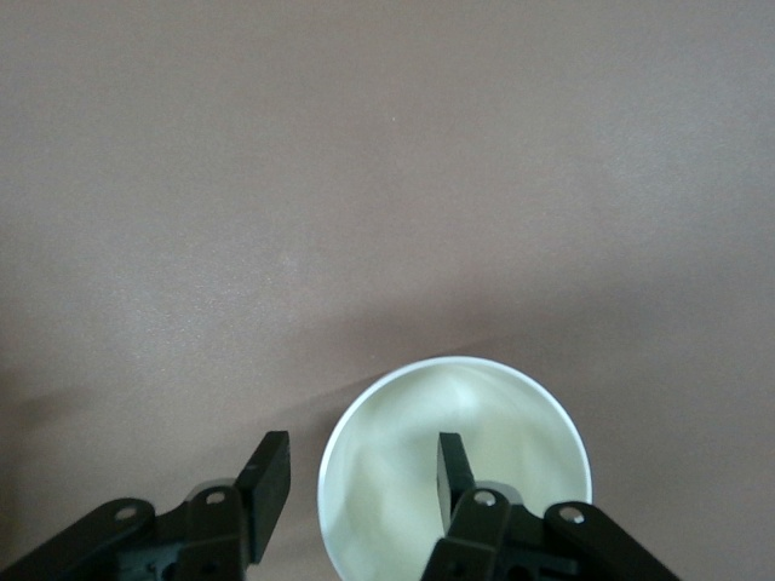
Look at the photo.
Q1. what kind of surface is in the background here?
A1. It's a plain, smooth greyish-brown surface with a slight sheen.

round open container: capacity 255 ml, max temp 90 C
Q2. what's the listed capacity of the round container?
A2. 255 ml

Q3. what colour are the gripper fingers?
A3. The gripper fingers are black.

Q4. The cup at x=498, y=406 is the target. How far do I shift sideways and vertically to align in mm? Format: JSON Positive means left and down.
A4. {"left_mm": -56, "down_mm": -12}

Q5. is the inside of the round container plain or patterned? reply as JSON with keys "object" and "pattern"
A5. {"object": "round container", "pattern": "plain"}

